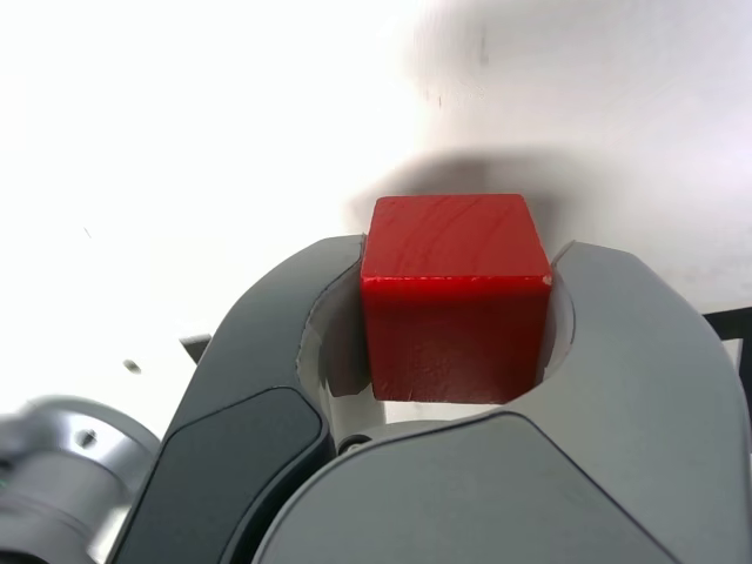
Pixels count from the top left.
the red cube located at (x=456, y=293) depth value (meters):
0.10
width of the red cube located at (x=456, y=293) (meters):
0.04
